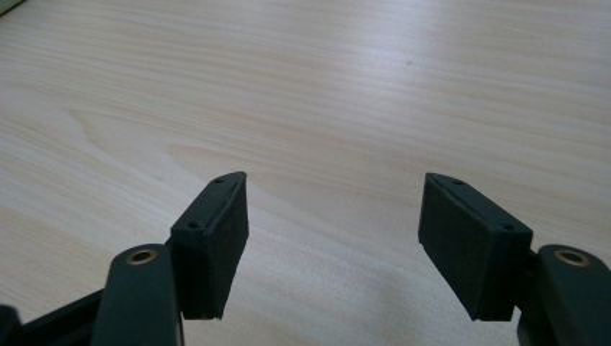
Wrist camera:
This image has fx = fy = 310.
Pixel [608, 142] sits 17 centimeters from the camera.
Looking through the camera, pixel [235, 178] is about 10 centimeters away.
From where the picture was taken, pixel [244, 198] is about 9 centimeters away.
